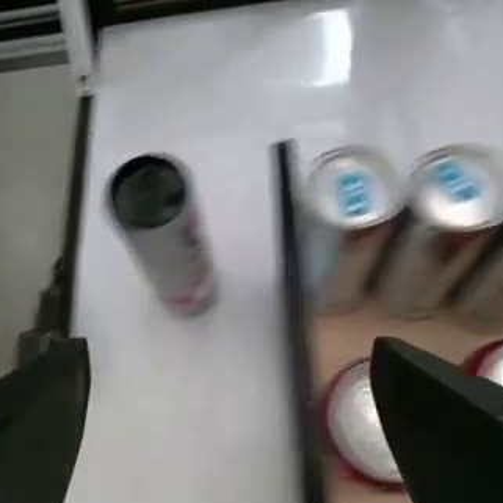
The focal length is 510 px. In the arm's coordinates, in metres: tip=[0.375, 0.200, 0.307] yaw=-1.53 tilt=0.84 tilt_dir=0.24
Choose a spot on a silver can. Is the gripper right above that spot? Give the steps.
Silver can: at (464, 193)
Where the gripper would land: (288, 484)
Offset right in the image ≈ 0.105 m
Offset up in the image ≈ 0.120 m
Image right, in the arm's axes = (cos(yaw), sin(yaw)) = (cos(-1.53), sin(-1.53)) = (0.041, -0.999)
Image up, in the arm's axes = (-sin(yaw), cos(yaw)) = (0.999, 0.041)
Move = offset right · image right + offset up · image up = 0.105 · (0.041, -0.999) + 0.120 · (0.999, 0.041) = (0.124, -0.100) m
New position = tip + move = (0.375, 0.200) + (0.124, -0.100) = (0.499, 0.100) m
Length of the move = √(0.124² + (-0.100)²) = 0.159 m
Lined up (within 0.02 m)? 0.159 ≥ 0.02, so no
